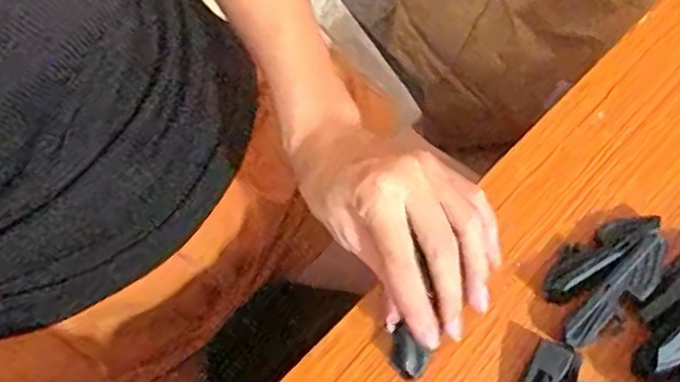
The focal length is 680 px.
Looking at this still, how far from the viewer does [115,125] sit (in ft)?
1.332

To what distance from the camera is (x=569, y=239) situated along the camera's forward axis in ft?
1.165

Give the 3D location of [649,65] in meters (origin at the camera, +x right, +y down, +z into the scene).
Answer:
(0.183, -0.074, 0.374)

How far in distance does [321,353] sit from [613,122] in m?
0.203

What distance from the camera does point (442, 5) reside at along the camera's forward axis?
2.910 ft

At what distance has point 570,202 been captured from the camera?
36.3 centimetres

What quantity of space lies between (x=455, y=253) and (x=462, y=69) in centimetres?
58.7

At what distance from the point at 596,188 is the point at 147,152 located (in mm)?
262

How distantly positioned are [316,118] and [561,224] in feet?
0.479

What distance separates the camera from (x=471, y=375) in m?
0.338

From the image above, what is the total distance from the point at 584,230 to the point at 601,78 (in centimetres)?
9.3

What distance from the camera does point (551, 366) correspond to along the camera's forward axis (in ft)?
1.051

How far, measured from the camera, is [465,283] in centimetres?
33.8

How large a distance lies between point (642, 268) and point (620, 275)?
0.012 meters

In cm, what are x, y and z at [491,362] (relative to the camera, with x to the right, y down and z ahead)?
(7.8, 8.7, 33.9)

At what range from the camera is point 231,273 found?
0.517 m

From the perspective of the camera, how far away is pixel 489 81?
0.854 metres

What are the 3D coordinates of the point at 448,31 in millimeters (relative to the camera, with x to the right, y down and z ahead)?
(148, -214, 884)
